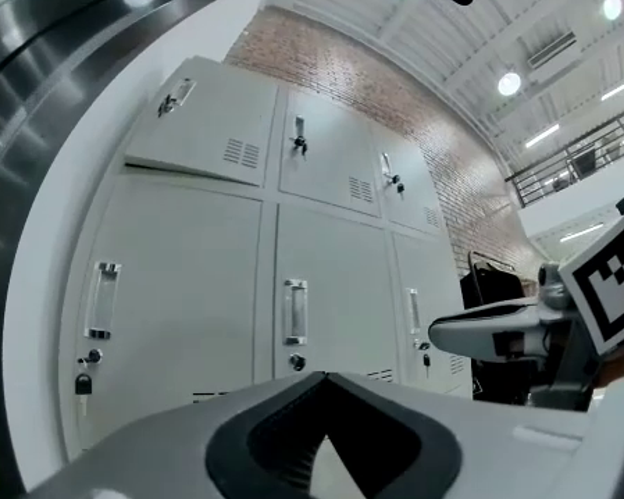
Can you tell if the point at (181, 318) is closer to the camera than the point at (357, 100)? Yes
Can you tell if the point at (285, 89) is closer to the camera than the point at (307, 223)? No
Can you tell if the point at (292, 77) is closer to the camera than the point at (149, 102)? No
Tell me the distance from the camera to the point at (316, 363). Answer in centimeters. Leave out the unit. 31.2
